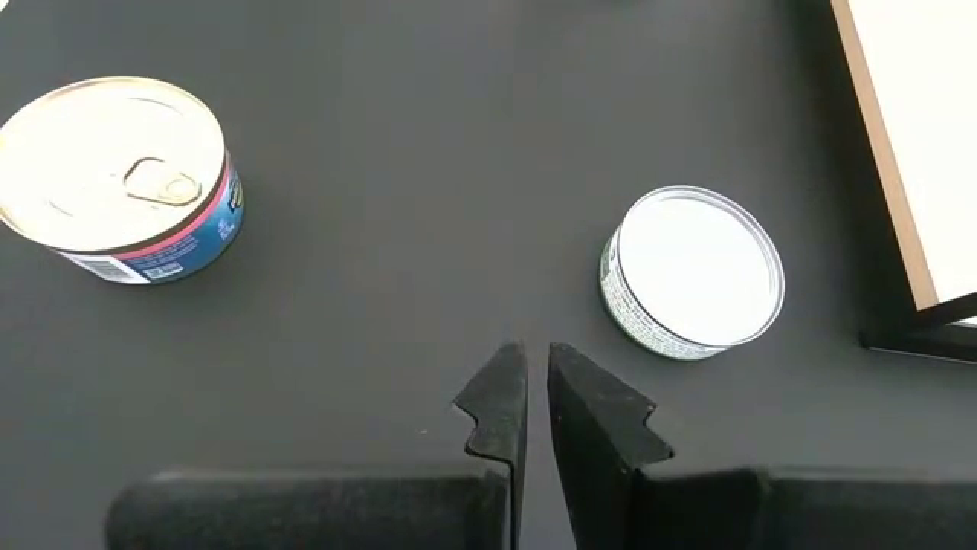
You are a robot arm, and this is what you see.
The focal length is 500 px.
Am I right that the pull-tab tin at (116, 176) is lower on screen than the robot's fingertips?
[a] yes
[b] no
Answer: b
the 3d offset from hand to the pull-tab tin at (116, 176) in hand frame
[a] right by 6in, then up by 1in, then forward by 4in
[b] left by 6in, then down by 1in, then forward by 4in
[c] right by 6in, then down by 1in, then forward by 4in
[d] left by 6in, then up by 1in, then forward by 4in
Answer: d
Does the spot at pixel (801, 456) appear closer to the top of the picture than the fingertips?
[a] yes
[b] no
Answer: b
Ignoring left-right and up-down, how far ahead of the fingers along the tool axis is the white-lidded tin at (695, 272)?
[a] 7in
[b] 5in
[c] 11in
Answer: b
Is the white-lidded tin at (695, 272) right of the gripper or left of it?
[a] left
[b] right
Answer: b
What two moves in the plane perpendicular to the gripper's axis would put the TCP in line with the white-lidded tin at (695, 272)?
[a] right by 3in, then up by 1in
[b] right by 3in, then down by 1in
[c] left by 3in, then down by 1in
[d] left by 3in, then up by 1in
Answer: b
